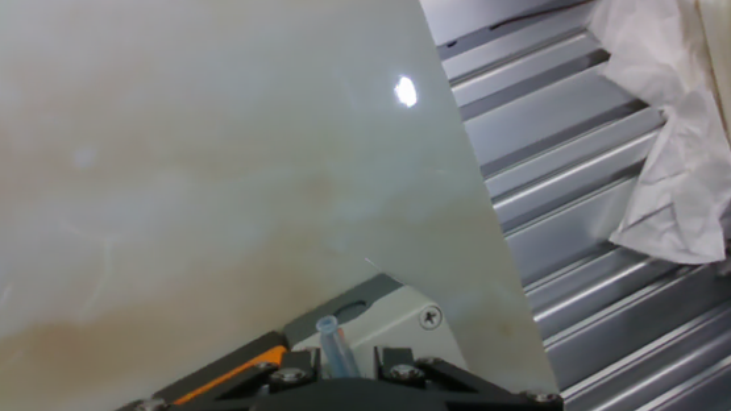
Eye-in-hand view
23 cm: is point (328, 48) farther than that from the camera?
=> yes
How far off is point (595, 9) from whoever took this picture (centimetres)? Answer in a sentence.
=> From where the picture was taken, point (595, 9) is about 38.6 cm away.
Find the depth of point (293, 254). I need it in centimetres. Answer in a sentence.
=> The range from the camera to point (293, 254) is 34.4 cm.
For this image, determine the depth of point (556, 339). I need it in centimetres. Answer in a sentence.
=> Looking through the camera, point (556, 339) is about 39.7 cm away.
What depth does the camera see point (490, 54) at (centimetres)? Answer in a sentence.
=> From the lens, point (490, 54) is about 37.0 cm away.
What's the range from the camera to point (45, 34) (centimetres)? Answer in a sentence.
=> From where the picture was taken, point (45, 34) is about 30.3 cm away.
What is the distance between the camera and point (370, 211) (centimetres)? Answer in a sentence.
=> The range from the camera to point (370, 211) is 35.5 cm.
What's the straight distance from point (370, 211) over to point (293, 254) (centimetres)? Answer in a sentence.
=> The distance separating point (370, 211) and point (293, 254) is roughly 5.3 cm.
